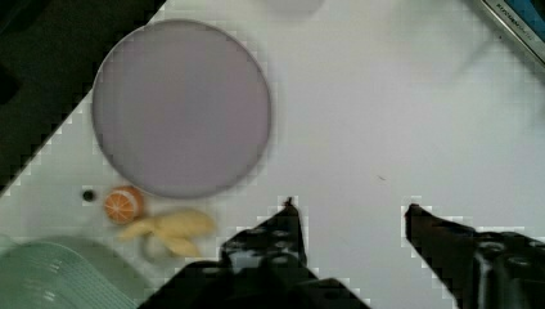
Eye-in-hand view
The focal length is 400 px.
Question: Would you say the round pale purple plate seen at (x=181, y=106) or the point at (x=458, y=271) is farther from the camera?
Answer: The round pale purple plate seen at (x=181, y=106).

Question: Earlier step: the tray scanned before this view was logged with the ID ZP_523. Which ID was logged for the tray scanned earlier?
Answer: ZP_523

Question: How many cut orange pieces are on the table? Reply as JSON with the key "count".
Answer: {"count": 1}

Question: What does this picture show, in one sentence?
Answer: A robot gripper's dark jaws reach over a white tabletop holding a round purplish plate, a toy-like orange half, a yellow peeled banana and a pale green ribbed container.

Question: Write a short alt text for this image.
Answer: Tabletop with a plate, play-food fruit and a green container, seen from above a black gripper.

